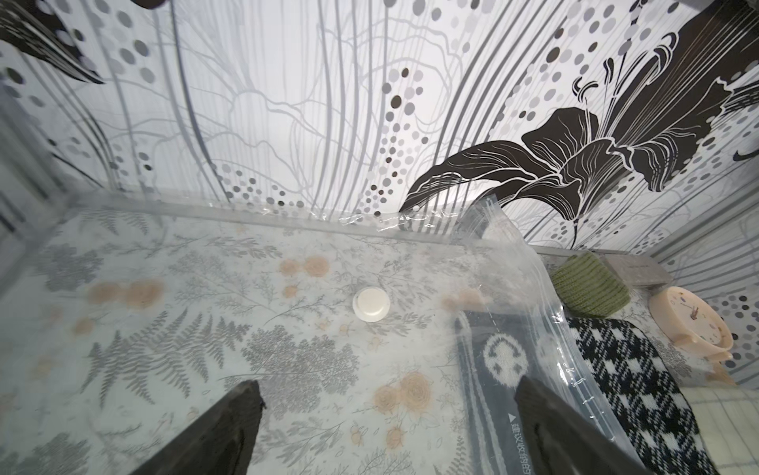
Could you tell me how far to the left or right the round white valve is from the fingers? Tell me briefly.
For the round white valve: 20 millimeters left.
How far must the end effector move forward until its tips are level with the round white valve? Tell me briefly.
244 millimeters.
